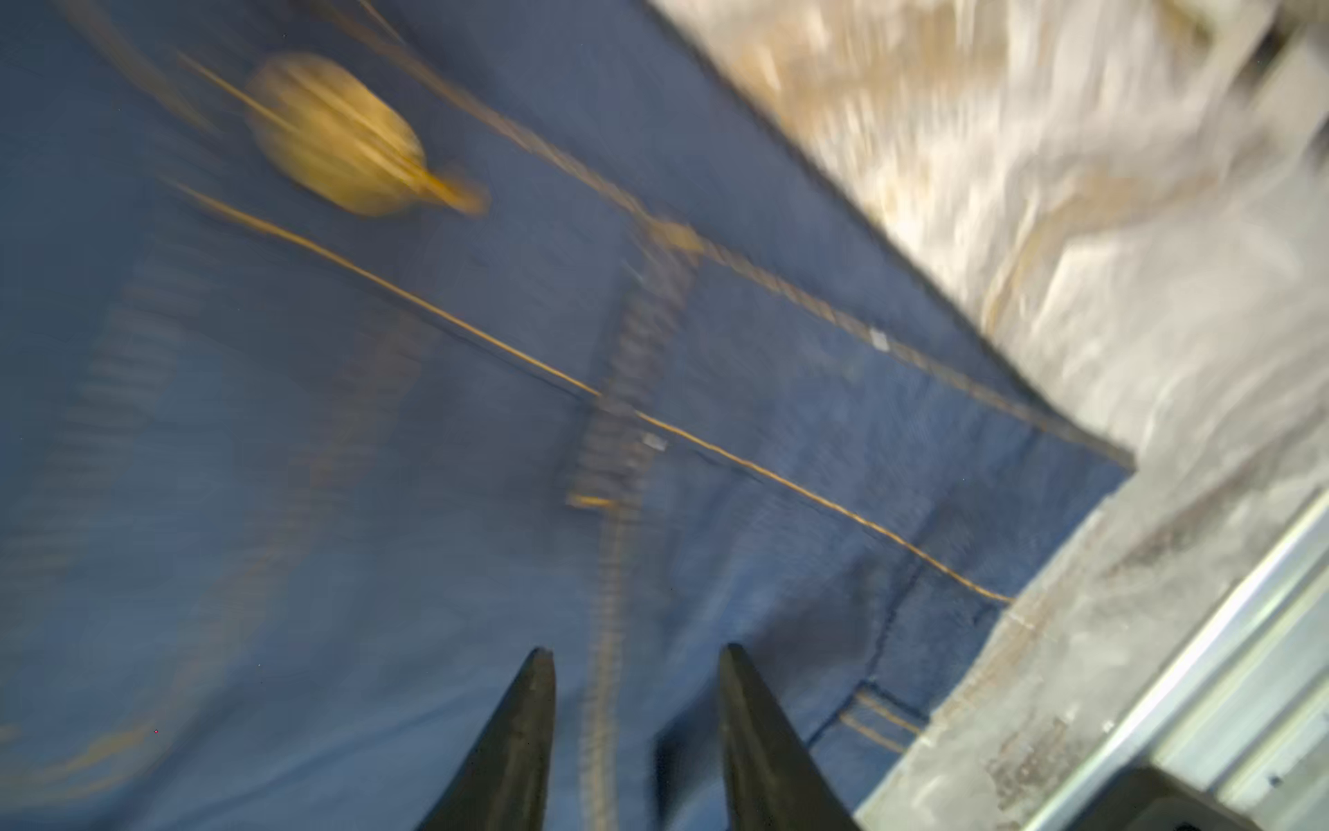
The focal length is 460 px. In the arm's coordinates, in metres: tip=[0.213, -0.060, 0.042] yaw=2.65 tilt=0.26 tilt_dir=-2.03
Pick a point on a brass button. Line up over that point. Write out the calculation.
Brass button: at (334, 137)
Going straight down, the gripper lands at: (627, 577)
Offset right in the picture ≈ -0.061 m
Offset up in the picture ≈ 0.100 m
Picture right, in the arm's axes = (cos(yaw), sin(yaw)) = (cos(2.65), sin(2.65)) = (-0.882, 0.472)
Picture up, in the arm's axes = (-sin(yaw), cos(yaw)) = (-0.472, -0.882)
Move = offset right × picture right + offset up × picture up = -0.061 × (-0.882, 0.472) + 0.100 × (-0.472, -0.882) = (0.007, -0.117) m
Goal = tip + move = (0.213, -0.060) + (0.007, -0.117) = (0.220, -0.177) m
Distance to move = √(0.007² + (-0.117)²) = 0.117 m
Lined up before the move (within 0.02 m)? 0.117 ≥ 0.02, so no
